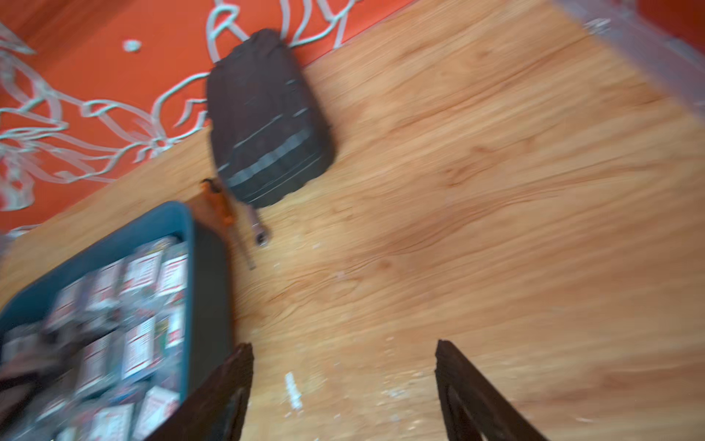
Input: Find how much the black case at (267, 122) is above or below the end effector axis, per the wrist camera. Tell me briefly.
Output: 5.1 cm up in the tool frame.
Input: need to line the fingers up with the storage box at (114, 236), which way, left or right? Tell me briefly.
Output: left
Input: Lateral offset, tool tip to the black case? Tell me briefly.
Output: Close to 9.0 cm left.
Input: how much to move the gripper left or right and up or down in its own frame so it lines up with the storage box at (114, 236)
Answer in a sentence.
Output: Shift 28.4 cm left and 6.8 cm down.
